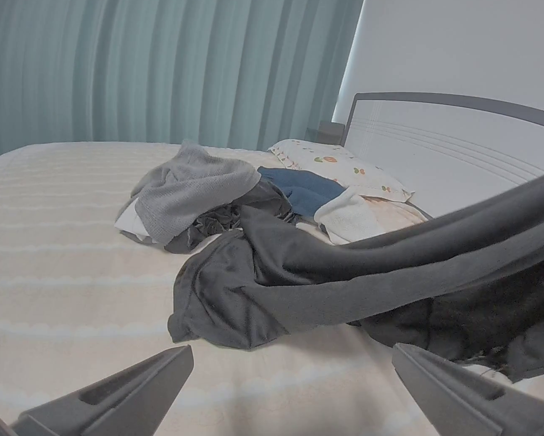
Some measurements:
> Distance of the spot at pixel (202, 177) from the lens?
342 millimetres.
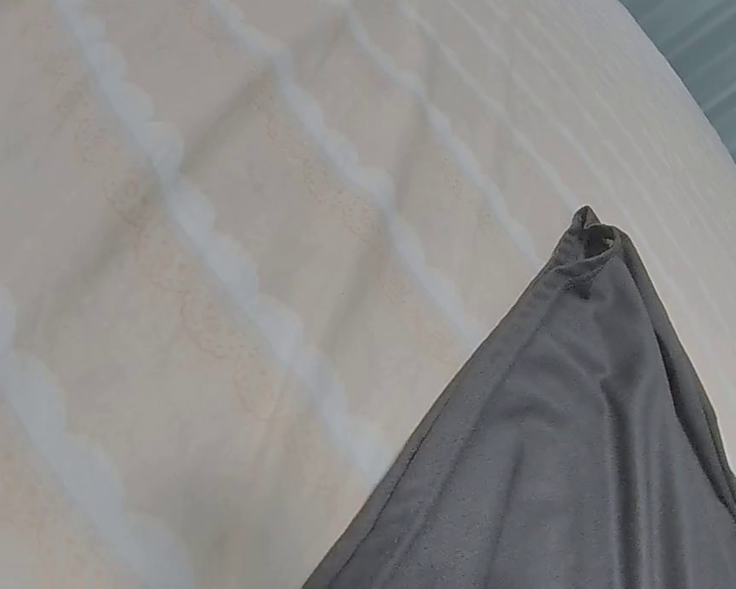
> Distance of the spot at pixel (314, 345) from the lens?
160 millimetres.
